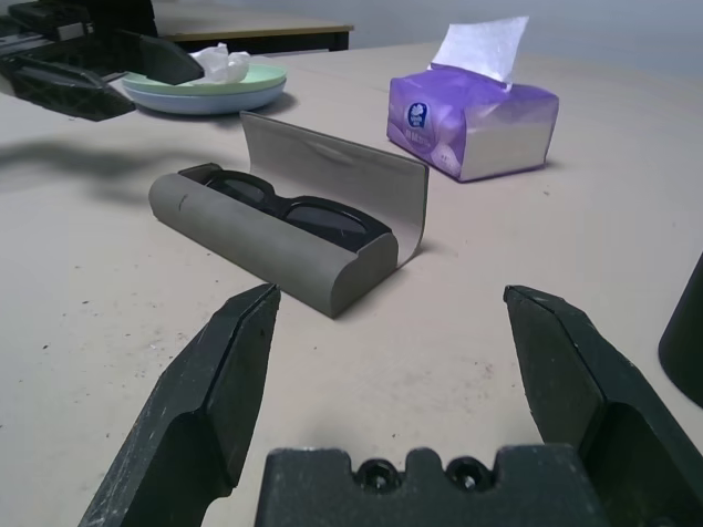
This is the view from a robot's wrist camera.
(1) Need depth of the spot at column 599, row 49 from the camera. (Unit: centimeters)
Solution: 119.9
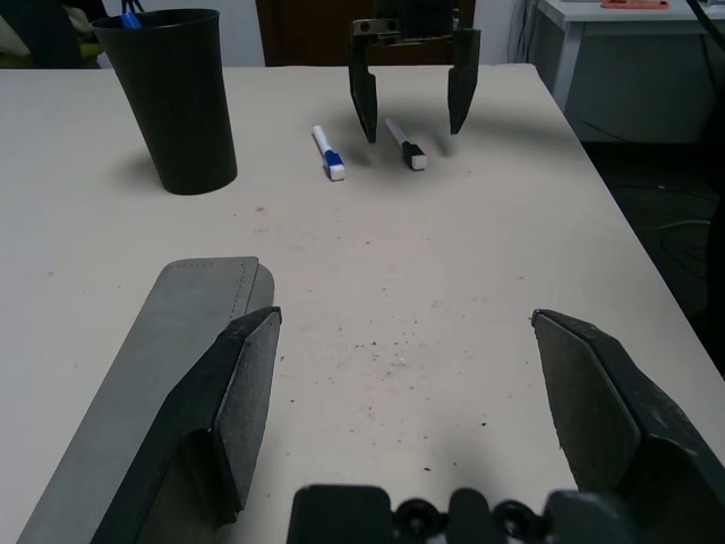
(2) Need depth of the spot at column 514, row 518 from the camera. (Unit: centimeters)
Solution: 6.0
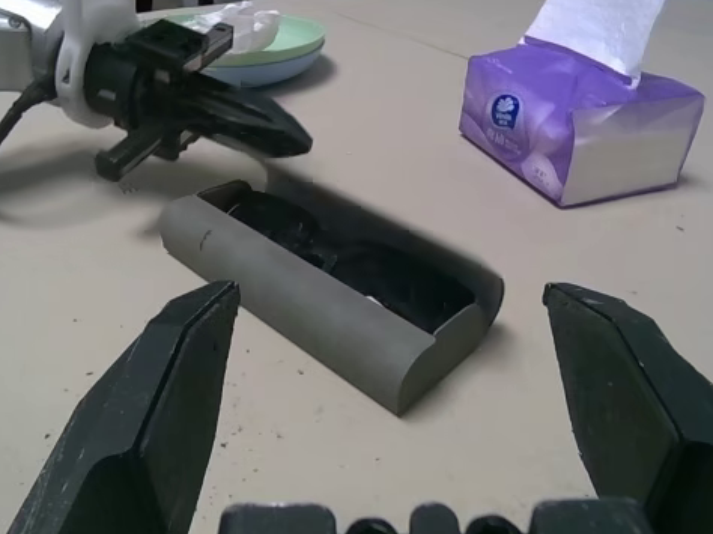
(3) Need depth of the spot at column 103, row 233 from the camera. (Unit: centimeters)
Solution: 31.1
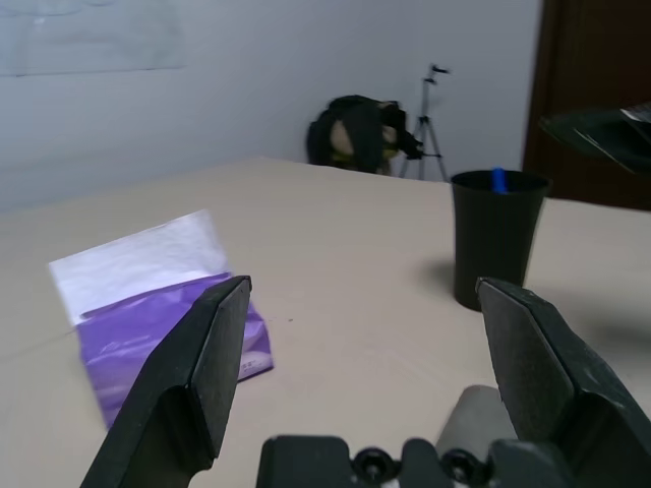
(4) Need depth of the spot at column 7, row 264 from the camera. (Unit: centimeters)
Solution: 54.4
